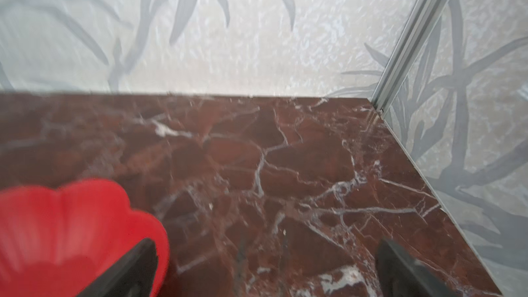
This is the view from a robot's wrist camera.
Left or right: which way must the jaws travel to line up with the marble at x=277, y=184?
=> Right.
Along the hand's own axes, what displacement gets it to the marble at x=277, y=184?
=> Right: 1 in, down: 6 in, forward: 8 in.
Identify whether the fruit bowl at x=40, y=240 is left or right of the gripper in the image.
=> Left.
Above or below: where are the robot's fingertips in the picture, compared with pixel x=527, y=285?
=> Above.
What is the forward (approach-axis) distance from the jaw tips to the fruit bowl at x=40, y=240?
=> About 4 in.
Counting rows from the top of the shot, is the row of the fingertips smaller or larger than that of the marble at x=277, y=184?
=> Larger.
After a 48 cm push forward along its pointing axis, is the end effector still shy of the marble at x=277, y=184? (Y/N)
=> N.
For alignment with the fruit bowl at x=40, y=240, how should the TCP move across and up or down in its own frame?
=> Left: 9 in, down: 5 in.
